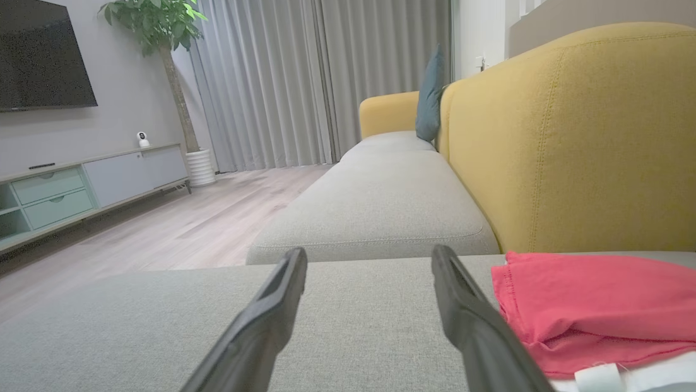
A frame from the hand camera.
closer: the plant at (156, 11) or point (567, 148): Point (567, 148).
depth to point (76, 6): 259 cm.
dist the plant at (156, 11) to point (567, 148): 361 cm.
